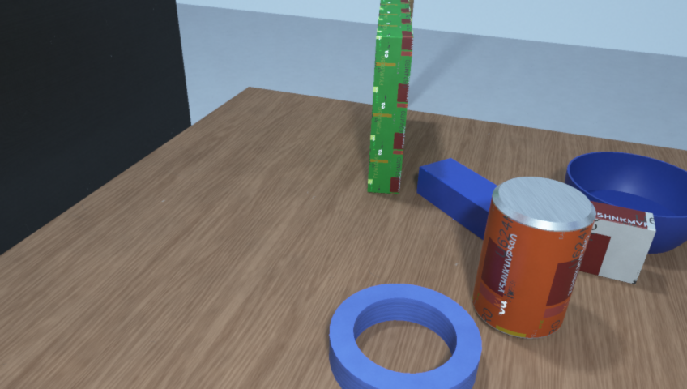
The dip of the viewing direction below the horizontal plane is 31 deg.
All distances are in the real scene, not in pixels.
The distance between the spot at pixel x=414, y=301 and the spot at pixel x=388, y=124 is 21.6 centimeters.
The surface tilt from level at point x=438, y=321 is 90 deg.
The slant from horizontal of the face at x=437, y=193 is 90 deg.
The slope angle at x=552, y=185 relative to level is 0 deg.
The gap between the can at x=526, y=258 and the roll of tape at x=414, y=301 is 2.2 centimeters.
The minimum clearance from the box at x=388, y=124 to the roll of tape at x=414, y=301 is 18.6 centimeters.
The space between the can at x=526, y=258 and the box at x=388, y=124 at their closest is 16.8 centimeters.
